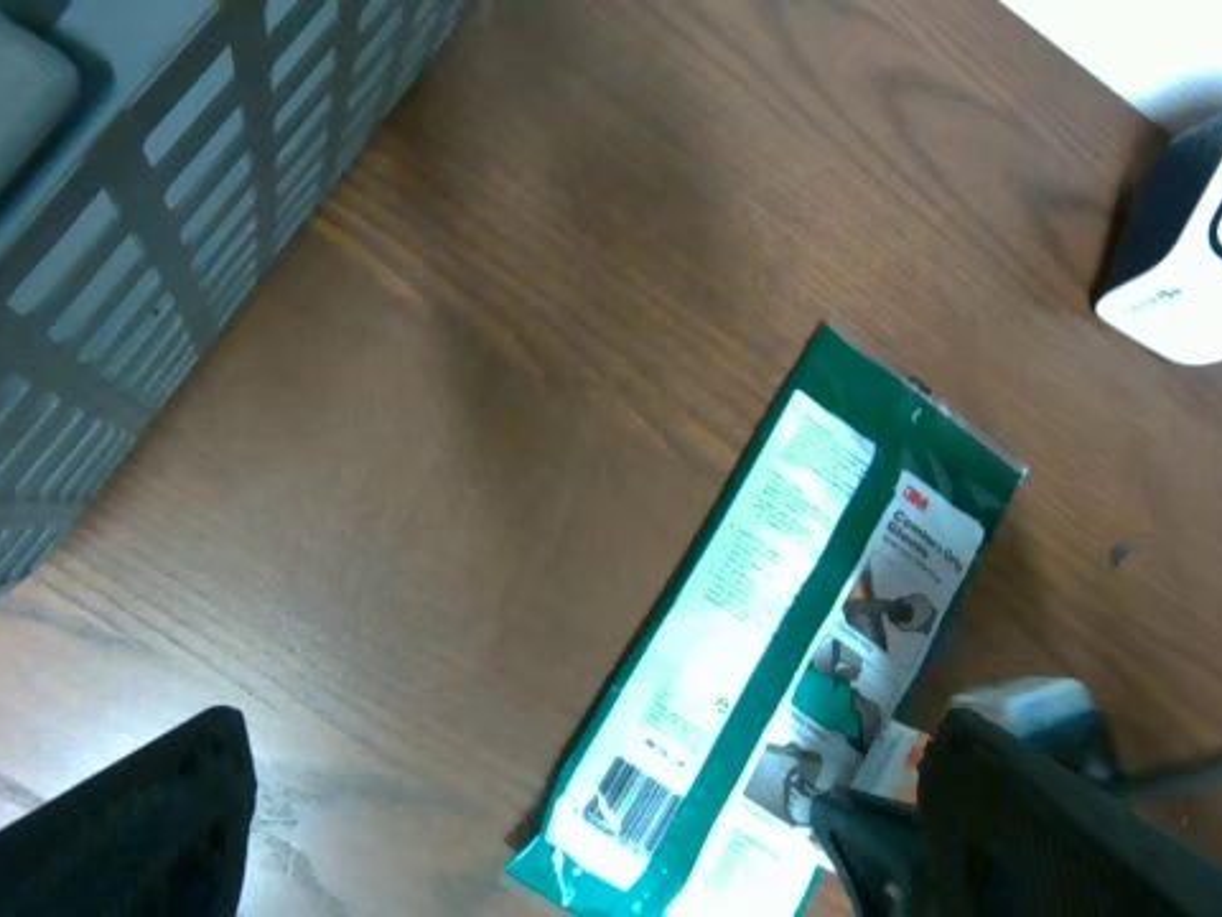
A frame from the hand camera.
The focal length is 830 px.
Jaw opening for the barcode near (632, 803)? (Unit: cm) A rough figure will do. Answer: 4 centimeters
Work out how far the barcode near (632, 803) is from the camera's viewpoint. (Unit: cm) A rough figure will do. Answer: 36 centimeters
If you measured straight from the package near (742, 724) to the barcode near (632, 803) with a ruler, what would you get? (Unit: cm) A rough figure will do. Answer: 6 centimeters
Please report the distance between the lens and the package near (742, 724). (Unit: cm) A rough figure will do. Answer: 38 centimeters
